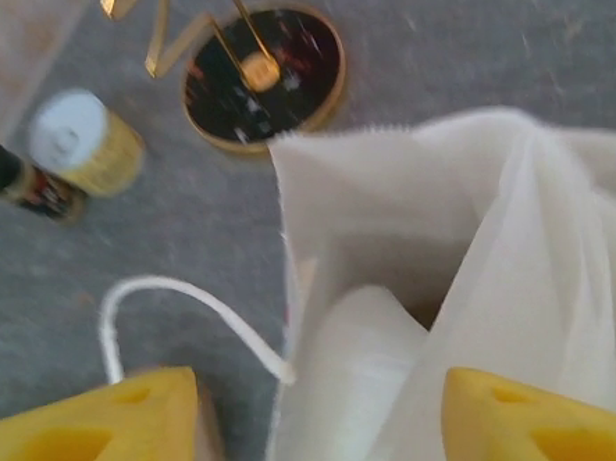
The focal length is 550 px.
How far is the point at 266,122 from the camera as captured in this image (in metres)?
0.47

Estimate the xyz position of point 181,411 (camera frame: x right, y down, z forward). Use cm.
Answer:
(-1.9, 2.8, 8.6)

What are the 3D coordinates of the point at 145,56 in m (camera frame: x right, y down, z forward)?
(-0.168, -0.180, 0.551)

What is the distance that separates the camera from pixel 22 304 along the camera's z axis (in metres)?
0.49

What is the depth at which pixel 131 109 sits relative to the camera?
53.5 centimetres

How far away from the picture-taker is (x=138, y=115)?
0.53m

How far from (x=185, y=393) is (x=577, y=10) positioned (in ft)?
1.61

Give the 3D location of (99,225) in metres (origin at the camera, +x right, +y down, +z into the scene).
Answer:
(-0.190, -0.005, 0.500)

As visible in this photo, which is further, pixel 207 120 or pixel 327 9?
pixel 327 9

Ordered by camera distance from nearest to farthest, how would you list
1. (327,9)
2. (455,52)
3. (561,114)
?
(561,114), (455,52), (327,9)

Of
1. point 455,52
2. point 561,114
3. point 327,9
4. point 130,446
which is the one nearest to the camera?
point 130,446

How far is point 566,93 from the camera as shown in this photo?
42.8cm

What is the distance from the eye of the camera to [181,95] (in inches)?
20.63

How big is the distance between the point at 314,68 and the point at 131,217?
0.21 metres

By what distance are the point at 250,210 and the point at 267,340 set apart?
0.11 meters

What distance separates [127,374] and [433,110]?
0.33 meters

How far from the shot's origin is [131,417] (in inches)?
2.91

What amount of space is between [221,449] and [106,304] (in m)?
0.16

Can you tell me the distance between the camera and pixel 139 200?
0.50 meters

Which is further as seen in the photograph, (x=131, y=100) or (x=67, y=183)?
(x=131, y=100)

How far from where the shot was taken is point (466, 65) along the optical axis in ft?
1.50

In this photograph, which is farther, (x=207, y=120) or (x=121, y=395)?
(x=207, y=120)
